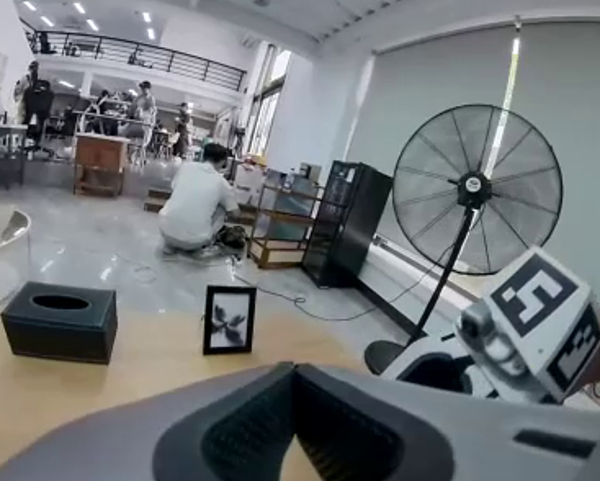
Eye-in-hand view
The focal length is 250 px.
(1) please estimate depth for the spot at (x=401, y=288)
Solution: 185 cm
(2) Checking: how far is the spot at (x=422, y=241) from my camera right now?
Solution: 113 cm
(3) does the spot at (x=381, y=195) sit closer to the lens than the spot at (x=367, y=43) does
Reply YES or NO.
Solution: YES
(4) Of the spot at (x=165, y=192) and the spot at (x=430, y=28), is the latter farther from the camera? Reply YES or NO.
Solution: NO
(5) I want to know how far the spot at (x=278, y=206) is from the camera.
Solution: 275 cm
